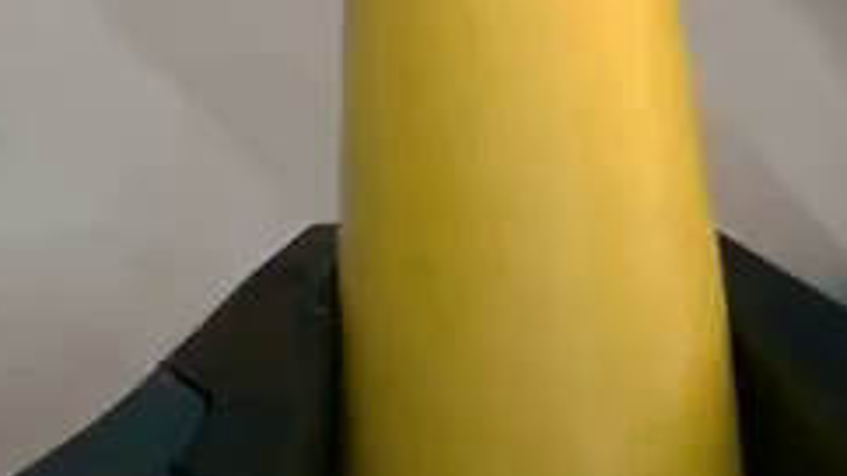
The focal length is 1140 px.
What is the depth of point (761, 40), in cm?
28.9
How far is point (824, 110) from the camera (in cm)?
28.9
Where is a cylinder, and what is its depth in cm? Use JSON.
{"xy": [544, 435], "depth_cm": 7.3}
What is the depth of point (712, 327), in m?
0.085
